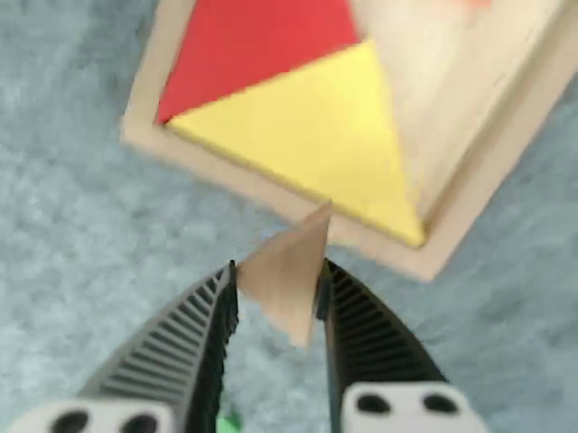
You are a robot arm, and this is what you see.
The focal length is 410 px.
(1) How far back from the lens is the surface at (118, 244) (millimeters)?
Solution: Looks like 153 mm.
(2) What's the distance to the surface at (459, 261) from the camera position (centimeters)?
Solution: I'd say 14.3 cm.
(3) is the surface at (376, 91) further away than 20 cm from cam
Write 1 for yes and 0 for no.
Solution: 0
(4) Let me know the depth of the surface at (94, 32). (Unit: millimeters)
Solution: Close to 127 mm.
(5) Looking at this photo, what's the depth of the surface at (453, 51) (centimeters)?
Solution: That's 11.4 cm.
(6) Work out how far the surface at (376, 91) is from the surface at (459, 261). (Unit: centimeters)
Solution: About 6.7 cm, straight-line.
